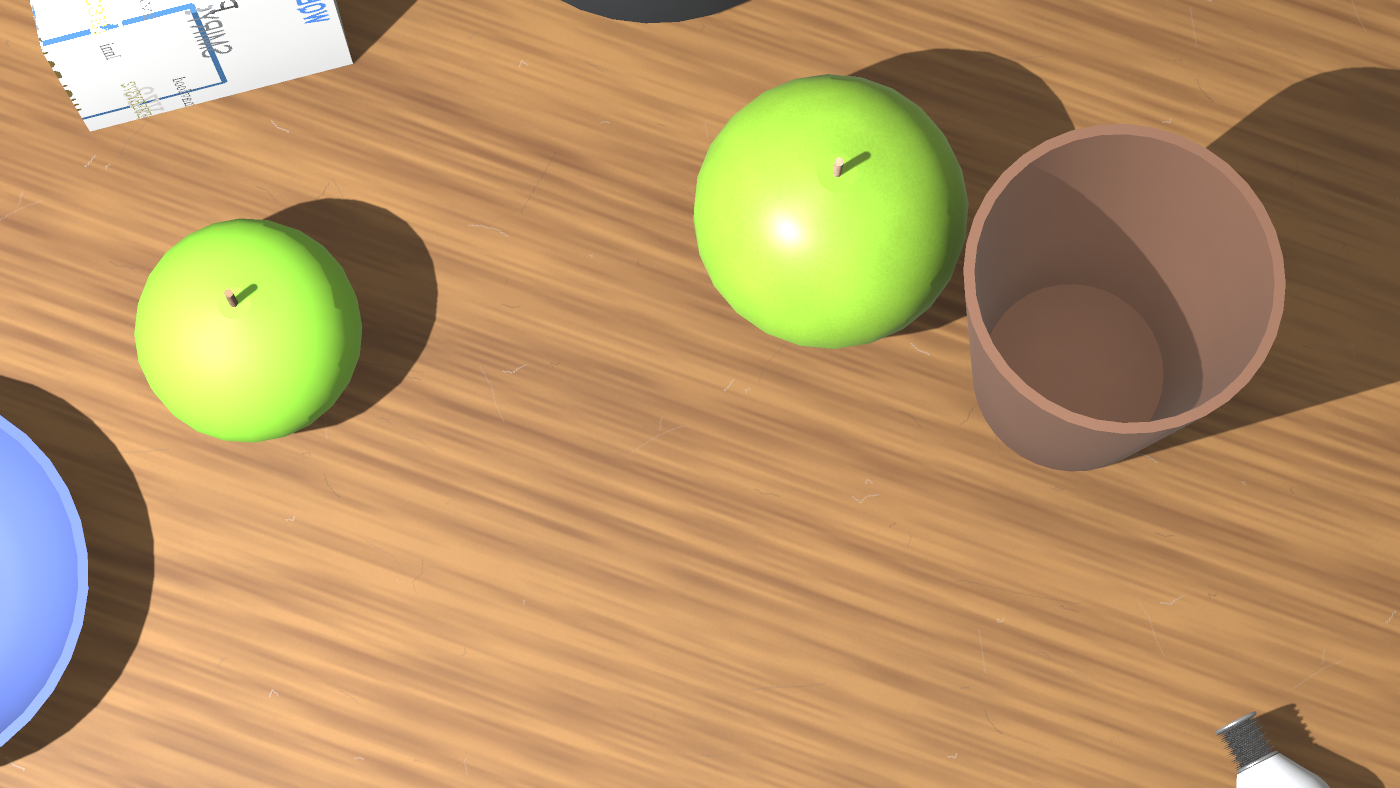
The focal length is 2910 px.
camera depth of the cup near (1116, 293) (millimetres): 894
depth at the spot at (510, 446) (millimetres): 887
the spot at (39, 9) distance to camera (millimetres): 842
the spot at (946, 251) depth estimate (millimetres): 846
